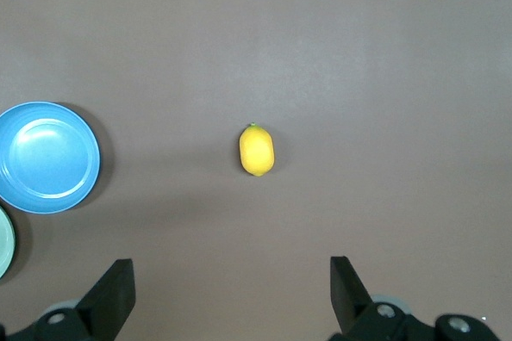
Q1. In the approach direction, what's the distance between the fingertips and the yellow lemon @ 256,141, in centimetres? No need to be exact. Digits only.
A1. 40

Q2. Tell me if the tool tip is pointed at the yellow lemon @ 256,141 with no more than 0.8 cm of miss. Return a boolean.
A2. False

